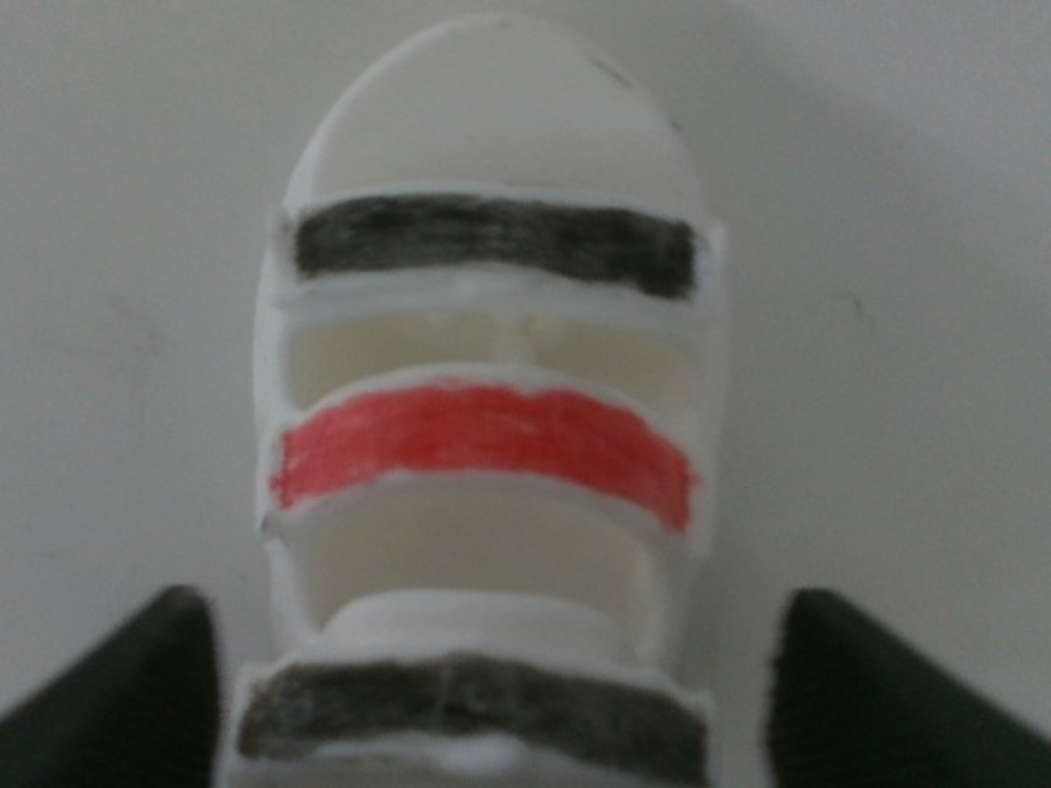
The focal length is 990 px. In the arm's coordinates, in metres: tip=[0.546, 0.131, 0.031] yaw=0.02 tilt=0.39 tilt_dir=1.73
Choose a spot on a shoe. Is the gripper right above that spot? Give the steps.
Shoe: at (487, 441)
Where the gripper would land: (500, 655)
Gap right in the image ≈ -0.001 m
Gap up in the image ≈ 0.026 m
Image right, in the arm's axes = (cos(yaw), sin(yaw)) = (cos(0.02), sin(0.02)) = (1.000, 0.020)
Image up, in the arm's axes = (-sin(yaw), cos(yaw)) = (-0.020, 1.000)
Move = gap right * image right + gap up * image up = -0.001 * (1.000, 0.020) + 0.026 * (-0.020, 1.000) = (-0.002, 0.026) m
Goal = tip + move = (0.546, 0.131) + (-0.002, 0.026) = (0.544, 0.157) m
Length of the move = sqrt((-0.002)^2 + 0.026^2) = 0.026 m
Lined up (within 0.02 m)? 0.026 >= 0.02, so no
